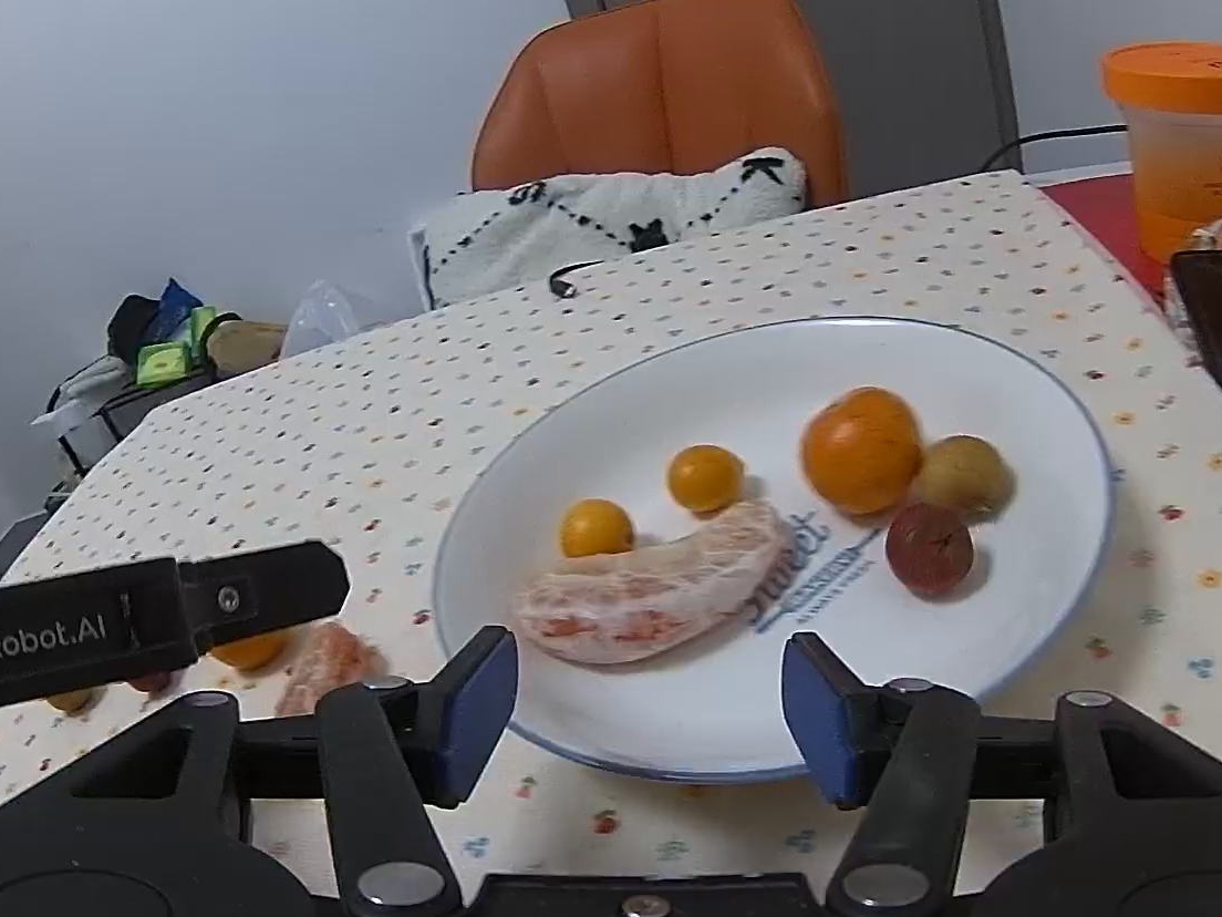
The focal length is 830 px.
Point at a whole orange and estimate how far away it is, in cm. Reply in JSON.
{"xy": [858, 449], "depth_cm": 25.0}
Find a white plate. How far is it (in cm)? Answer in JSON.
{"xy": [692, 713], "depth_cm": 22.2}
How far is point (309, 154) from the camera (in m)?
1.69
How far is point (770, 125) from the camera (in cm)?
84.6
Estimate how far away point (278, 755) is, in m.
0.09
